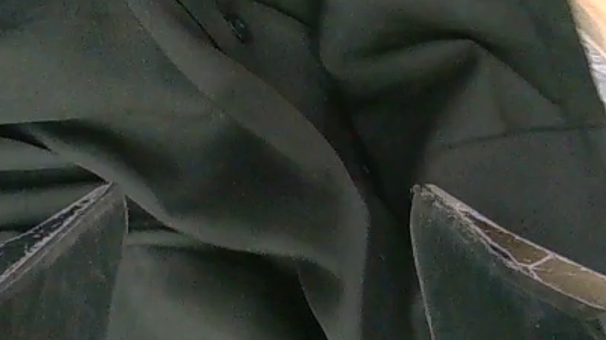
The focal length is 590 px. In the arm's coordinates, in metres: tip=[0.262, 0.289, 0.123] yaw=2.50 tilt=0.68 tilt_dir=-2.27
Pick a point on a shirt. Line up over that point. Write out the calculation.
Shirt: at (246, 77)
Going straight down, the gripper lands at: (261, 160)
Gap right in the image ≈ -0.005 m
Gap up in the image ≈ 0.028 m
Image right, in the arm's axes = (cos(yaw), sin(yaw)) = (cos(2.50), sin(2.50)) = (-0.801, 0.598)
Image up, in the arm's axes = (-sin(yaw), cos(yaw)) = (-0.598, -0.801)
Move = gap right × image right + gap up × image up = -0.005 × (-0.801, 0.598) + 0.028 × (-0.598, -0.801) = (-0.013, -0.025) m
Target = tip + move = (0.262, 0.289) + (-0.013, -0.025) = (0.249, 0.264) m
Length of the move = √((-0.013)² + (-0.025)²) = 0.028 m
Lined up before the move (within 0.02 m)? 0.028 ≥ 0.02, so no
